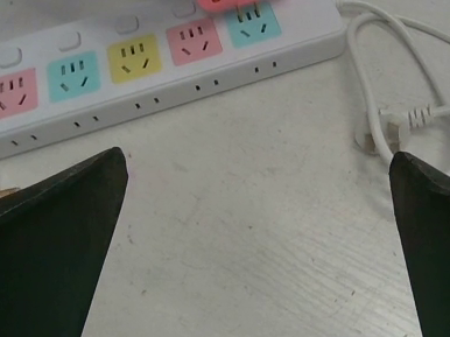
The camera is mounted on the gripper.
Is the claw currently positioned right of the white strip at pixel (135, 76)? -> Yes
If the gripper travels 300 millimeters the way it's pointing, do its fingertips stop short of the point level with the white strip at pixel (135, 76)? -> No
